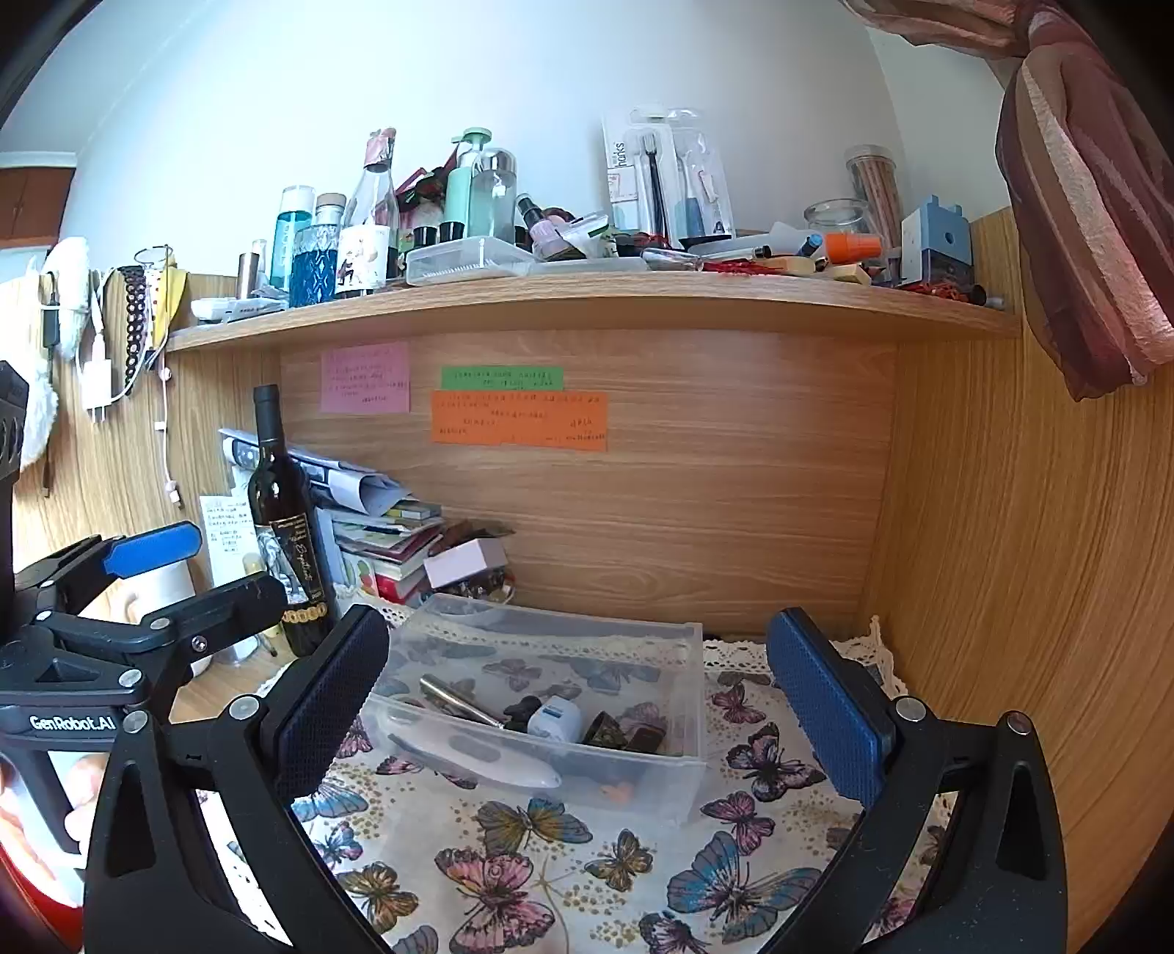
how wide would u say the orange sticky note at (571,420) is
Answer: 57 millimetres.
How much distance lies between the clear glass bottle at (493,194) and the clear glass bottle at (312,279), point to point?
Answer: 173 millimetres.
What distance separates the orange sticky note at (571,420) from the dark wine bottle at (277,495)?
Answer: 313 millimetres.
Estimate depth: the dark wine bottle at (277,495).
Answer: 368 millimetres.
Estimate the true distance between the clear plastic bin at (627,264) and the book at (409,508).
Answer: 386 millimetres.
